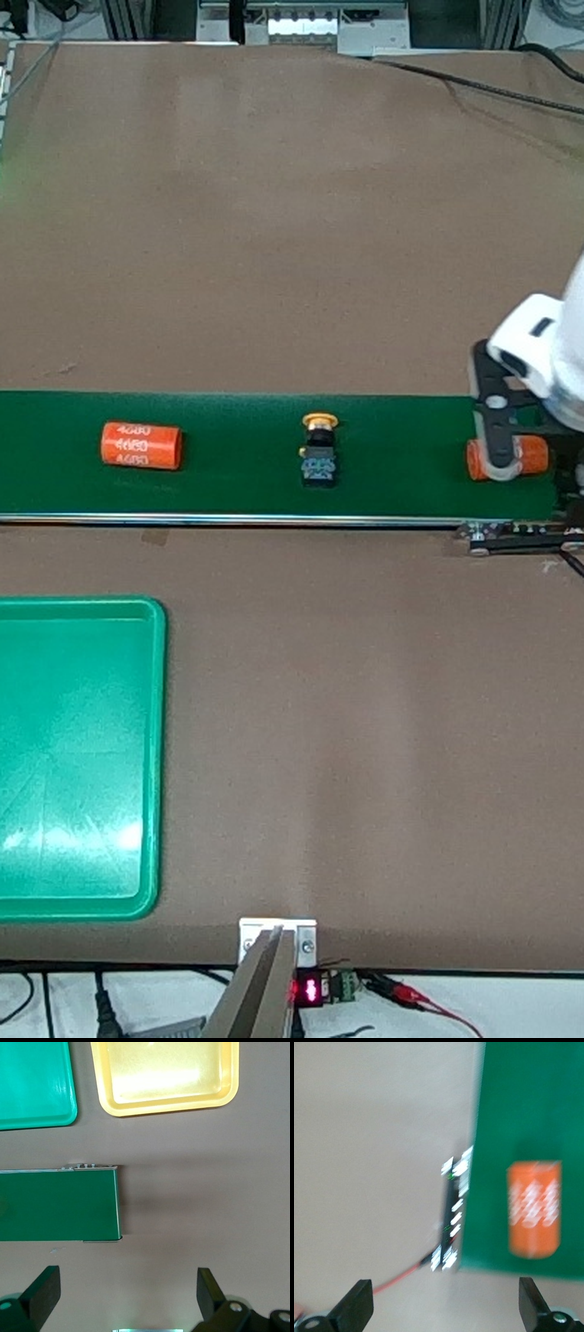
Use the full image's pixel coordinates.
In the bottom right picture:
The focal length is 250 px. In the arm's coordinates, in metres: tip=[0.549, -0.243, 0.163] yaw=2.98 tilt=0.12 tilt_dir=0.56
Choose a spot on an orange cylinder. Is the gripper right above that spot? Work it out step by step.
Orange cylinder: pixel (533, 1208)
Going straight down, the gripper lands at: (462, 1231)
Offset right in the image ≈ 0.070 m
Offset up in the image ≈ 0.033 m
Image right, in the arm's axes = (cos(yaw), sin(yaw)) = (cos(2.98), sin(2.98)) = (-0.987, 0.161)
Image up, in the arm's axes = (-sin(yaw), cos(yaw)) = (-0.161, -0.987)
Move = offset right × image right + offset up × image up = 0.070 × (-0.987, 0.161) + 0.033 × (-0.161, -0.987) = (-0.074, -0.021) m
Goal = tip + move = (0.549, -0.243) + (-0.074, -0.021) = (0.475, -0.264) m
Distance to move = √((-0.074)² + (-0.021)²) = 0.077 m
Lined up (within 0.02 m)? 0.077 ≥ 0.02, so no
